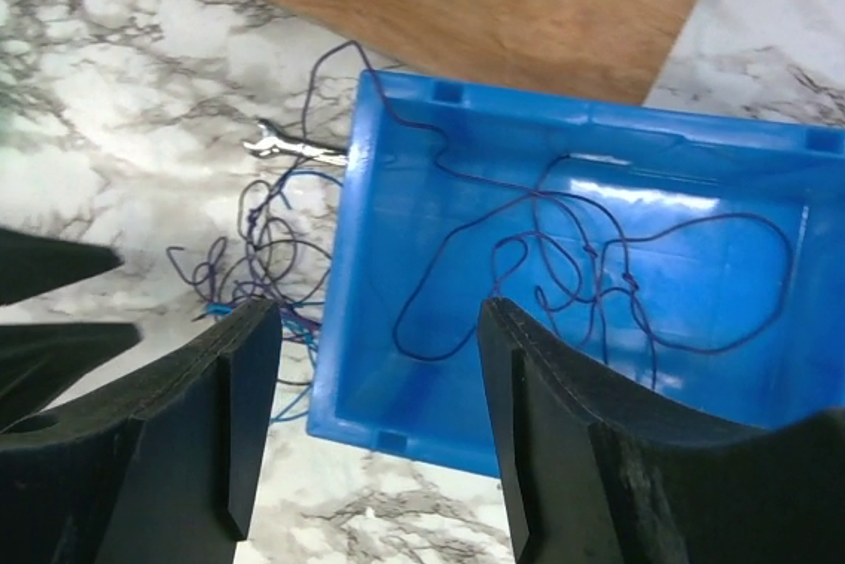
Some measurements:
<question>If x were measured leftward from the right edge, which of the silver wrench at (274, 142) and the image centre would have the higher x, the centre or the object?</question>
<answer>the object</answer>
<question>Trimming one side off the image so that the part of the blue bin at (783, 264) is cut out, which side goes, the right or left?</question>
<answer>right</answer>
